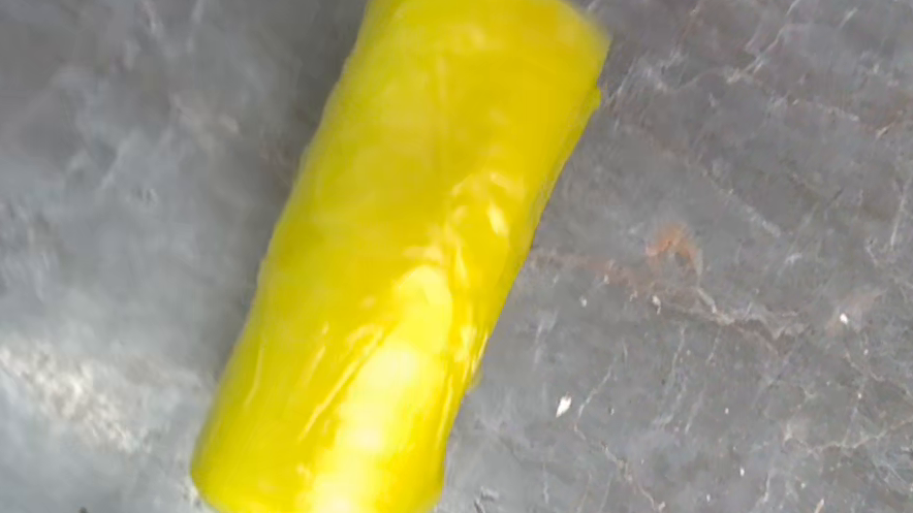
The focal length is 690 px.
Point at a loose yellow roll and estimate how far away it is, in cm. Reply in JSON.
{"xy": [406, 250], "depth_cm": 15.5}
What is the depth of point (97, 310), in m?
0.175
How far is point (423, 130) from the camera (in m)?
0.155
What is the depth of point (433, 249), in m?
0.156
